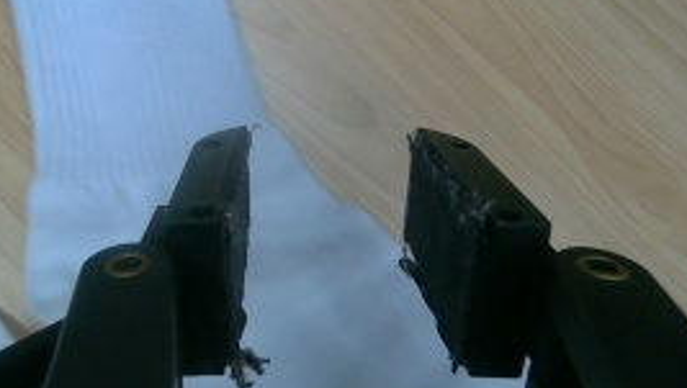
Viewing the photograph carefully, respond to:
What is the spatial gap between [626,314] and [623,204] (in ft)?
0.517

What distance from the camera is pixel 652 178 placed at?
0.214 metres

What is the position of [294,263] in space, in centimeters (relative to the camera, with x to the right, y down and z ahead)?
(-1.6, 2.1, 17.6)

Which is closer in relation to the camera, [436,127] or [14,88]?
[14,88]

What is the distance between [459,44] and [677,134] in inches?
3.47

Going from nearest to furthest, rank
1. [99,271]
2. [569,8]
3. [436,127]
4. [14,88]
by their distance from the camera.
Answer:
[99,271] → [14,88] → [436,127] → [569,8]

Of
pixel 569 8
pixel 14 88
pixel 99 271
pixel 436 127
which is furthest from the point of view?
pixel 569 8

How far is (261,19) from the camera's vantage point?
0.190 metres

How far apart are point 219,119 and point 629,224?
0.477 feet

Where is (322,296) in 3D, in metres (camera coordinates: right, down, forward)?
(-0.007, 0.031, 0.176)

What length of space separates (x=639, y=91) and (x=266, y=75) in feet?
0.462

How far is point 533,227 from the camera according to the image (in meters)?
0.076

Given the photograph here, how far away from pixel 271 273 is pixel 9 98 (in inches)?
3.91

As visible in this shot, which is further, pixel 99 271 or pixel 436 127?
pixel 436 127

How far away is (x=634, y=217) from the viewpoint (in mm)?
209

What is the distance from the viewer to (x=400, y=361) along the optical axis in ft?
0.585

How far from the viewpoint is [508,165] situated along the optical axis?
0.660 feet

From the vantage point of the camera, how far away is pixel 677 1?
236 mm

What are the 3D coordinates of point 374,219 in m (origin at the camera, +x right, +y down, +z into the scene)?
(0.009, 0.008, 0.185)

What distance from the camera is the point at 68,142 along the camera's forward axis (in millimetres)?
165

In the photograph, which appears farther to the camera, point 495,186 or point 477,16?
point 477,16

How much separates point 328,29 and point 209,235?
0.456ft

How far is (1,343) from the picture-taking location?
14.8cm
